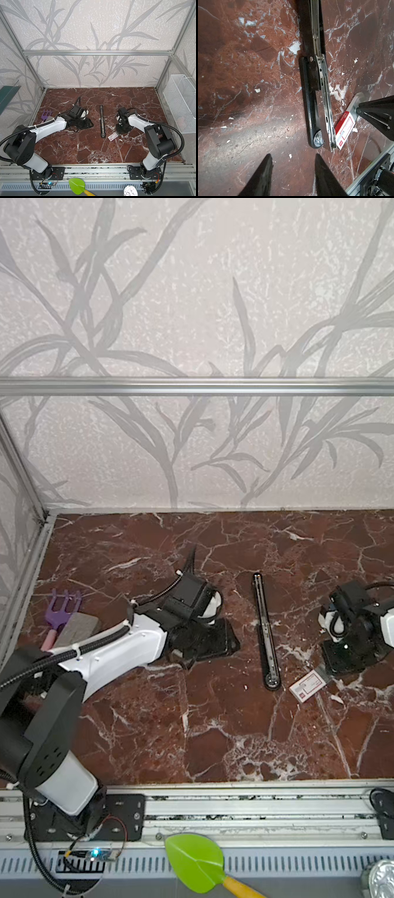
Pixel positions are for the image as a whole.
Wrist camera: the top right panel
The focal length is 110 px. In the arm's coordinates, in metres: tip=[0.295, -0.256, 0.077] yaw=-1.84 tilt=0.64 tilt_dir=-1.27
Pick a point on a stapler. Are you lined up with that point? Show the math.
Stapler: pixel (310, 101)
Going straight down, the gripper lands at: (265, 131)
Offset right in the image: about 0.072 m
Offset up in the image: about 0.033 m
Image right, in the arm's axes = (cos(yaw), sin(yaw)) = (cos(-1.84), sin(-1.84)) = (-0.266, -0.964)
Image up, in the arm's axes = (-sin(yaw), cos(yaw)) = (0.964, -0.266)
Move = offset right * image right + offset up * image up = 0.072 * (-0.266, -0.964) + 0.033 * (0.964, -0.266) = (0.013, -0.078) m
Goal = tip + move = (0.295, -0.256) + (0.013, -0.078) = (0.308, -0.334) m
Distance to move = sqrt(0.013^2 + (-0.078)^2) = 0.079 m
Lined up (within 0.02 m)? 0.079 >= 0.02, so no
